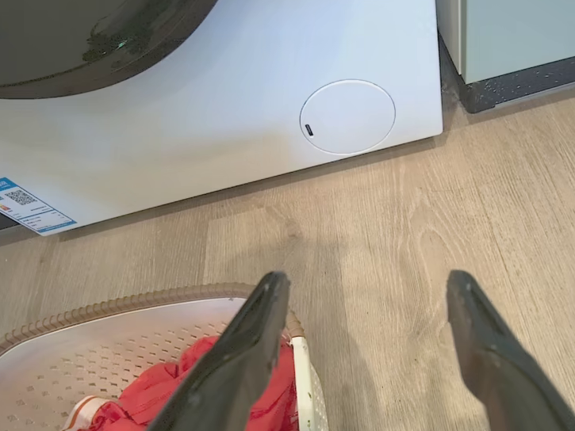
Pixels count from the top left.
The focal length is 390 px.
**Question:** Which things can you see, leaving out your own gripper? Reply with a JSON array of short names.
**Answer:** ["white washing machine", "laundry basket", "red cloth", "blue and white label with QR code", "pale cabinet", "wood-look floor"]

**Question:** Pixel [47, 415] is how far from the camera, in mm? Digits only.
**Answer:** 396

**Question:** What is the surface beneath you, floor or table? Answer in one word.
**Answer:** Floor

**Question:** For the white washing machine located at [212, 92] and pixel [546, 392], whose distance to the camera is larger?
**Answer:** white washing machine located at [212, 92]

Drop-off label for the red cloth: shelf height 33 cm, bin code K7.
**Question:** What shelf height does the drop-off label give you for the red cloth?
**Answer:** 33 cm

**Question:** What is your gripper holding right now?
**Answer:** Nothing, it's open and empty

